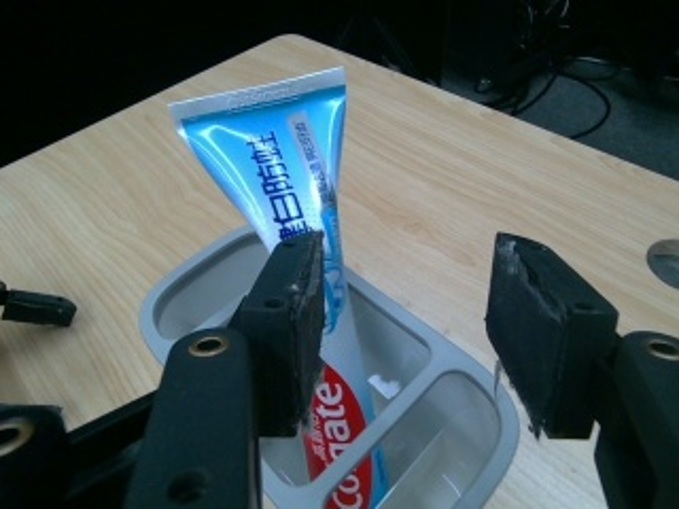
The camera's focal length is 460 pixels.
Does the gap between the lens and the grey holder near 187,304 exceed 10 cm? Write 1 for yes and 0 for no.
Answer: 1
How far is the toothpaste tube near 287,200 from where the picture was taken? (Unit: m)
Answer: 0.154 m
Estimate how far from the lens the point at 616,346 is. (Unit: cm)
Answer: 7.0 cm
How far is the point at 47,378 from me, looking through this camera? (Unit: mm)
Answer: 311 mm
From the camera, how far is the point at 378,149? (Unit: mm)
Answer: 433 mm
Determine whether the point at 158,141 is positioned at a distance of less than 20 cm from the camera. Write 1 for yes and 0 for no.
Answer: 0
